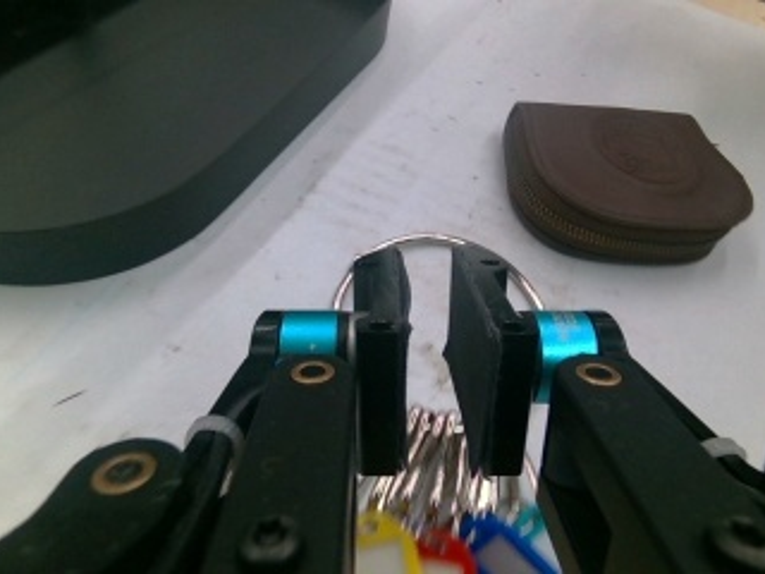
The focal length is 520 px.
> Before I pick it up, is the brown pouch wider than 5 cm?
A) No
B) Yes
B
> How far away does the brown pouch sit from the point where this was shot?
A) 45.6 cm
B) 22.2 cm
B
